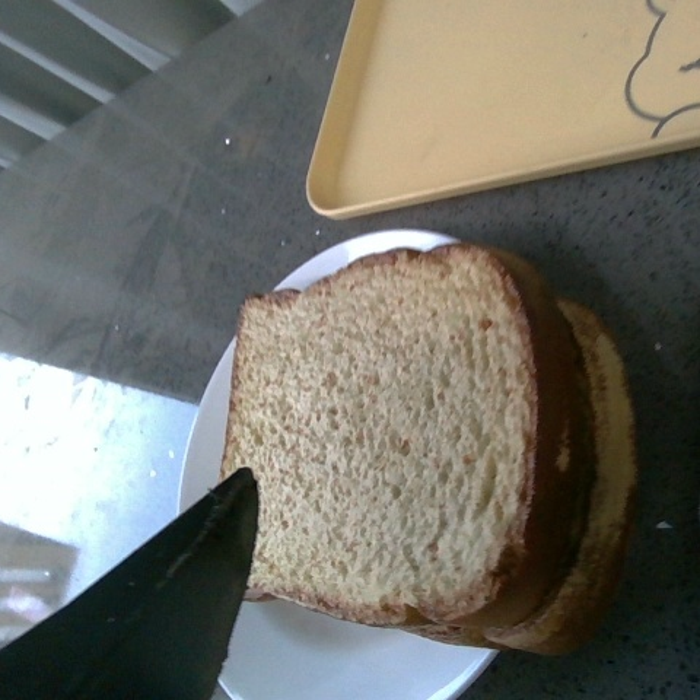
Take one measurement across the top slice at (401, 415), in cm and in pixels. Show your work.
True span ≈ 10.6 cm
Edges: (401, 251), (401, 623)
Apparent span = 623 - 251 = 372 px
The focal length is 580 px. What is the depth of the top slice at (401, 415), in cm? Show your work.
Distance from the camera = focal length × true span / apparent span = 580 × 10.6 / 372 = 16.5 cm
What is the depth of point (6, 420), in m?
0.52
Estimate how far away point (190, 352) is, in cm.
38.4
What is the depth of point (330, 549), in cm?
17.2
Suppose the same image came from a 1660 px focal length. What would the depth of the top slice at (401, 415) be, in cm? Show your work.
Distance from the camera = focal length × true span / apparent span = 1660 × 10.6 / 372 = 47.3 cm
